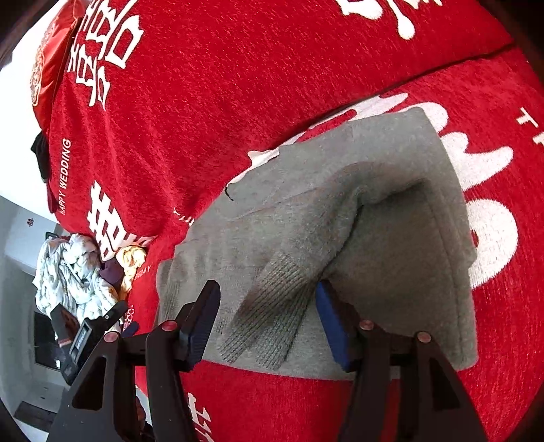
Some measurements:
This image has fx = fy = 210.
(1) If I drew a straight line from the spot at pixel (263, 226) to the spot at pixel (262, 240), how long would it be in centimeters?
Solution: 1.5
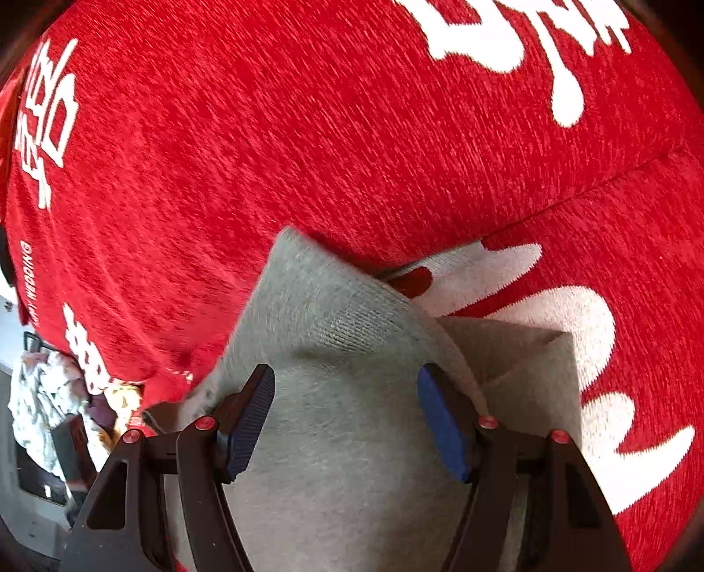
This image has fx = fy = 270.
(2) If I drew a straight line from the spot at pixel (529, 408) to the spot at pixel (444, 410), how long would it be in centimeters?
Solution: 4.1
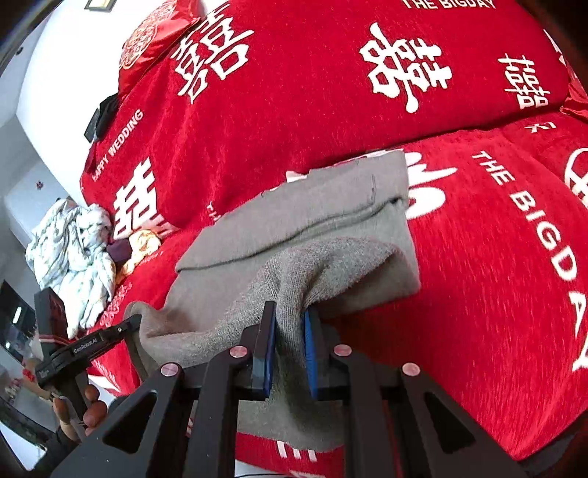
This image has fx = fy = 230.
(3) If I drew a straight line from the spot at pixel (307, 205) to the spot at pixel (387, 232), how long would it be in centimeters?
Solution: 12.8
